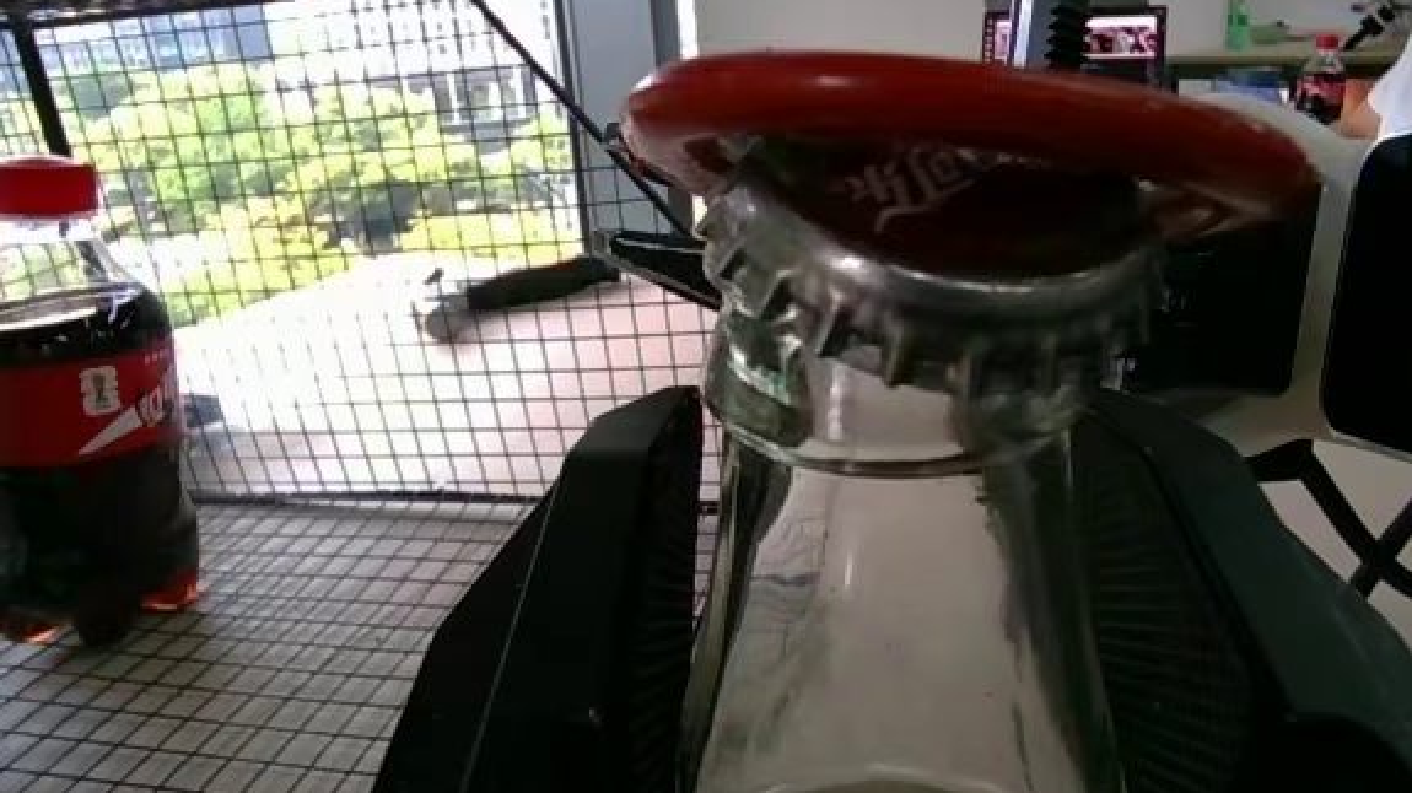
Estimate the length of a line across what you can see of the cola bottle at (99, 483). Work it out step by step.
Real size ≈ 13.2 cm
Opposite edges: (99, 239), (99, 642)
Size in the image = 642 − 239 = 403 px
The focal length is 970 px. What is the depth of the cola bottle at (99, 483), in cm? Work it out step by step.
Distance from the camera = focal length × real size ÷ size in the image = 970 × 13.2 ÷ 403 = 31.8 cm
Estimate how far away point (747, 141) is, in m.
0.067
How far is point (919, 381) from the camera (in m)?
0.070
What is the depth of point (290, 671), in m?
0.288
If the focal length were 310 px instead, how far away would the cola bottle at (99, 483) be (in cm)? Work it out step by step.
Distance from the camera = focal length × real size ÷ size in the image = 310 × 13.2 ÷ 403 = 10.2 cm
